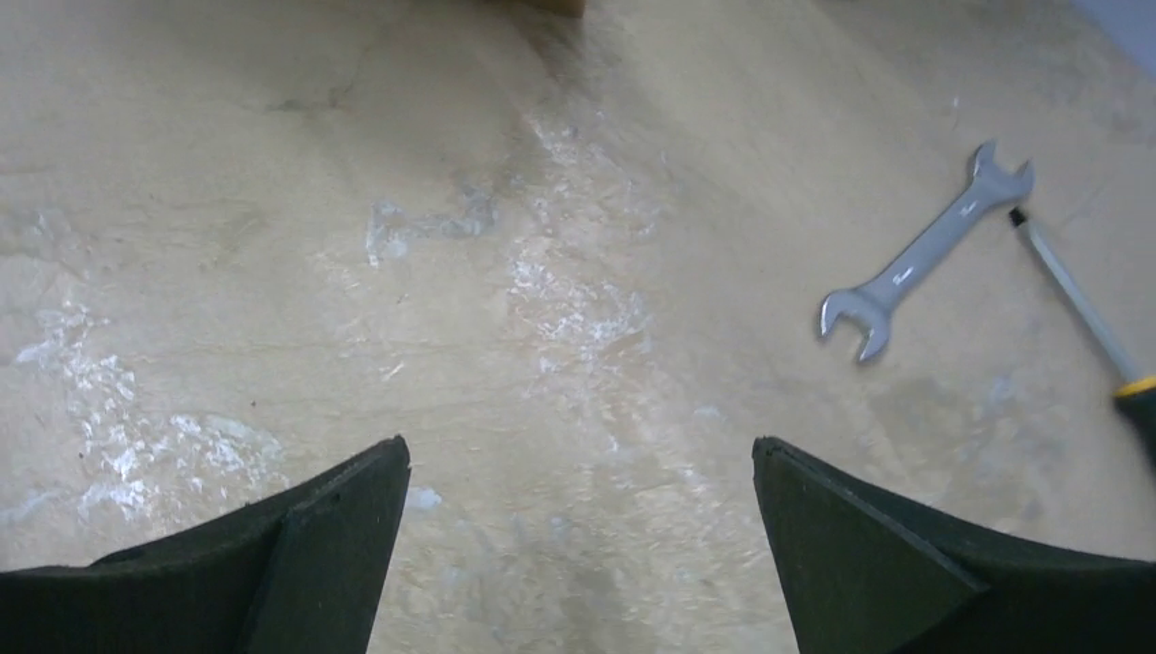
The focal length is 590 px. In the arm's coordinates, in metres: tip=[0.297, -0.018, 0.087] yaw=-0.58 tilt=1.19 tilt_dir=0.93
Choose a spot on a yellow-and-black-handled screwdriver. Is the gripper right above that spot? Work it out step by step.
Yellow-and-black-handled screwdriver: at (1129, 402)
Going straight down, the gripper lands at: (551, 481)
Offset right in the image: about 0.260 m
Offset up in the image: about 0.039 m
Image right, in the arm's axes = (cos(yaw), sin(yaw)) = (cos(-0.58), sin(-0.58)) = (0.836, -0.548)
Image up, in the arm's axes = (-sin(yaw), cos(yaw)) = (0.548, 0.836)
Move = offset right * image right + offset up * image up = 0.260 * (0.836, -0.548) + 0.039 * (0.548, 0.836) = (0.239, -0.110) m
New position = tip + move = (0.297, -0.018) + (0.239, -0.110) = (0.536, -0.128) m
Distance to move = sqrt(0.239^2 + (-0.110)^2) = 0.263 m
Lined up (within 0.02 m)? 0.263 >= 0.02, so no
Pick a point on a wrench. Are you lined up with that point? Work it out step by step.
Wrench: at (864, 303)
Going straight down, the gripper lands at: (551, 481)
Offset right in the image: about 0.140 m
Offset up in the image: about 0.082 m
Image right, in the arm's axes = (cos(yaw), sin(yaw)) = (cos(-0.58), sin(-0.58)) = (0.836, -0.548)
Image up, in the arm's axes = (-sin(yaw), cos(yaw)) = (0.548, 0.836)
Move = offset right * image right + offset up * image up = 0.140 * (0.836, -0.548) + 0.082 * (0.548, 0.836) = (0.162, -0.008) m
New position = tip + move = (0.297, -0.018) + (0.162, -0.008) = (0.459, -0.026) m
Distance to move = sqrt(0.162^2 + (-0.008)^2) = 0.162 m
Lined up (within 0.02 m)? 0.162 >= 0.02, so no
